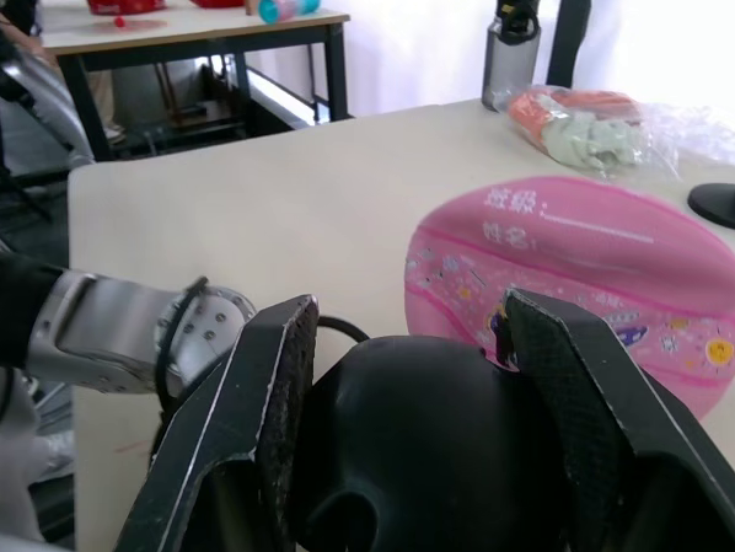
Prompt: Range to the spot at (688,241)? Tell me briefly.
Response: It's roughly 23.5 centimeters from the lens.

Prompt: The spot at (664,123) or the spot at (155,396), which one's closer? Tell me briefly.
Response: the spot at (155,396)

Prompt: Has the spot at (502,205) got more than 60 centimeters of space between it and the camera? Return a boolean.
Response: False

Prompt: Need depth of the spot at (552,71) from the camera. Tell me briefly.
Response: About 94.9 centimeters.

Prompt: Distance between the spot at (552,71) and the spot at (664,123) please
Tell me briefly.
Response: 43.5 centimeters

Prompt: The spot at (396,386) vs the spot at (9,326), which is nearer the lens? Tell me briefly.
Response: The spot at (396,386) is closer.

